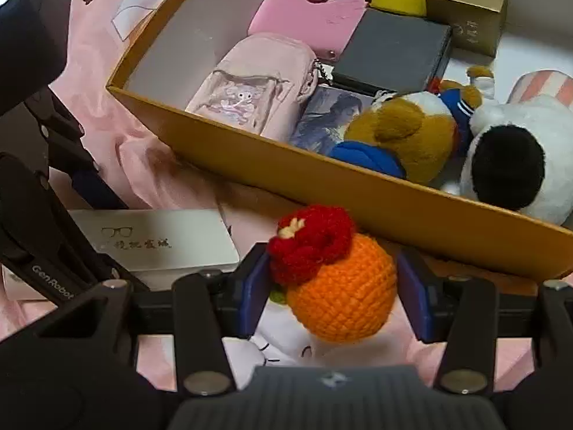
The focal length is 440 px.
**Trimming the image from the bottom edge upward, which of the orange crocheted ball or the pink pouch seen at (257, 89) stays visible longer?
(A) the pink pouch
(B) the orange crocheted ball**
A

**Would the left-right distance between the orange crocheted ball and the pink pouch start shrinking if the orange crocheted ball rolled toward the left of the picture?
(A) no
(B) yes**
B

**Looking from the camera, where would a wedge on the orange crocheted ball stop it from drifting sideways into the pink pouch, left or right?
(A) right
(B) left**
B

**To touch the pink pouch, would the camera have to travel farther than the orange crocheted ball is from it?
(A) yes
(B) no**
A

**If depth is the z coordinate along the optical axis, pointing away from the lens, is the depth of the pink pouch lower than that of the orange crocheted ball?
(A) yes
(B) no**
B

